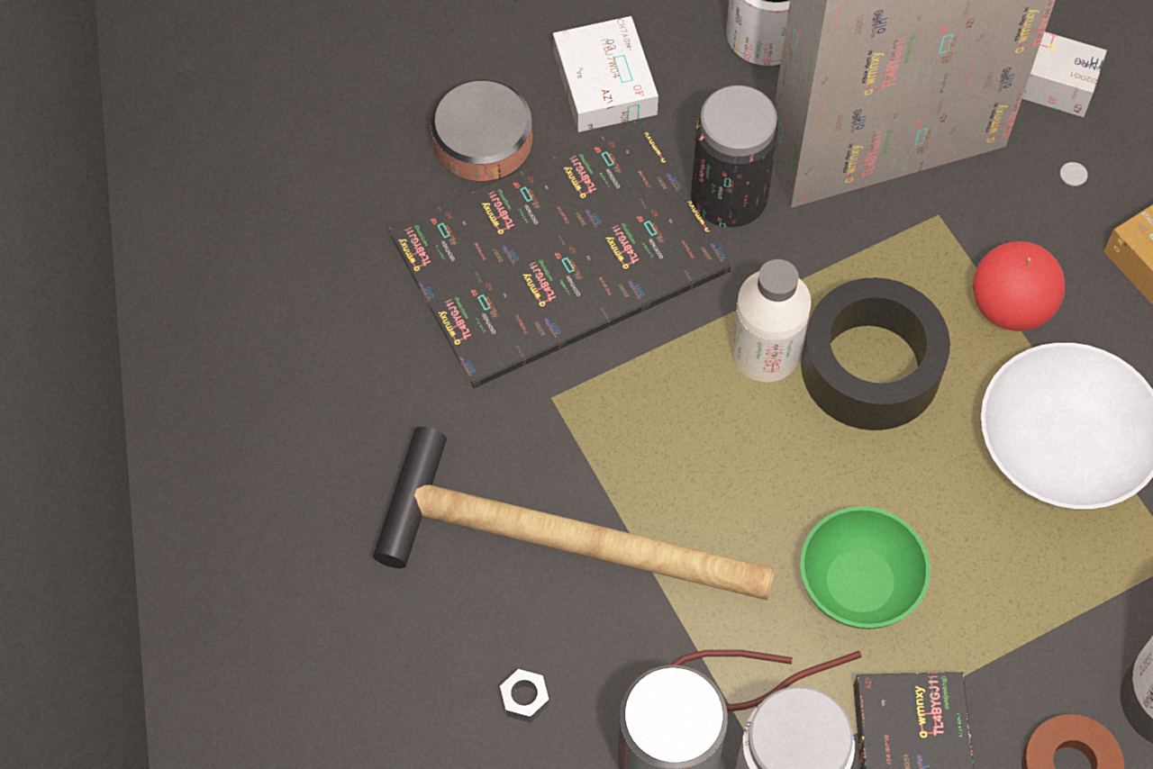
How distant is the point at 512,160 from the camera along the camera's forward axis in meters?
1.70

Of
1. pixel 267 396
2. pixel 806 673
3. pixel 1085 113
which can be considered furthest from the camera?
pixel 1085 113

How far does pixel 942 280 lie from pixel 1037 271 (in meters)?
0.10

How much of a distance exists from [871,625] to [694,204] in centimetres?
39.8

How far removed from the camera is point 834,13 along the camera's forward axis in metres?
1.46

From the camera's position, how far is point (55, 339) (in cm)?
136.5

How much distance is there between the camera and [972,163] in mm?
1718

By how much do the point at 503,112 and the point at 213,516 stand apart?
0.42 meters

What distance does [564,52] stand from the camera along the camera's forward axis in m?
1.74

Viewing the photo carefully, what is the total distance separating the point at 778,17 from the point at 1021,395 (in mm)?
377

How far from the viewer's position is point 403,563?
1540 millimetres

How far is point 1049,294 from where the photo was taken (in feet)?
5.24

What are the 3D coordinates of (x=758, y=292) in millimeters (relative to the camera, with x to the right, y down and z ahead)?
(139, -70, 1540)

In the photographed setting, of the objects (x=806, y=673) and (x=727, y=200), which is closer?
(x=806, y=673)

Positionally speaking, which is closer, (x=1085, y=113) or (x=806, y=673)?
(x=806, y=673)

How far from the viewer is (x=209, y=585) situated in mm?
1550

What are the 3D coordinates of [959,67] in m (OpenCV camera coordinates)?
(0.301, -0.248, 1.586)
